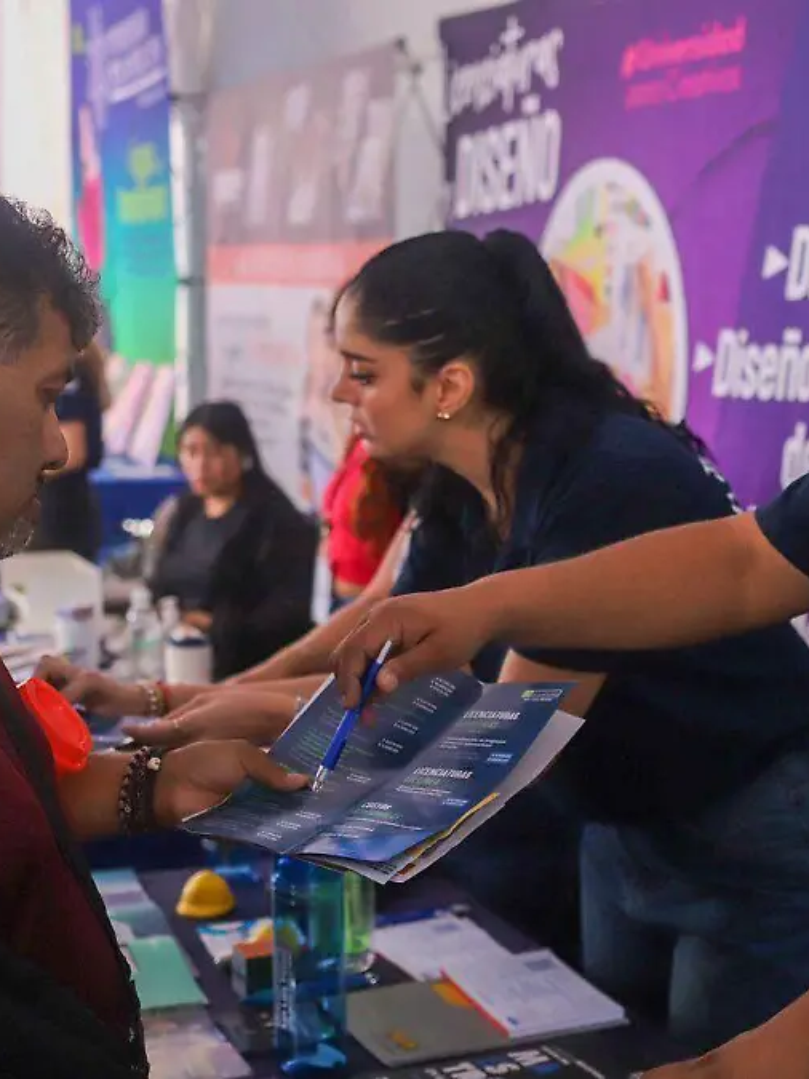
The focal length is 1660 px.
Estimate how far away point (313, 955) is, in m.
1.835
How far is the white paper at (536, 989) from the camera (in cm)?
193.8
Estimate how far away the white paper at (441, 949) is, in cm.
212.1
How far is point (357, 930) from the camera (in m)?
2.047
